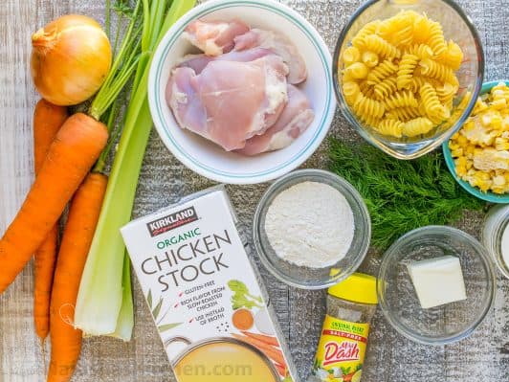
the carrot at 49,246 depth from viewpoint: 86.6 centimeters.
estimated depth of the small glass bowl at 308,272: 84.0 centimeters.
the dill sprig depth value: 83.2 centimeters.
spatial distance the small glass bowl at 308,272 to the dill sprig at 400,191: 10.9 centimeters.
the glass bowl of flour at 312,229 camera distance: 81.6 centimeters.
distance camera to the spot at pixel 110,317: 84.3 centimeters.
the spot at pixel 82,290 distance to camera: 84.5 centimeters.
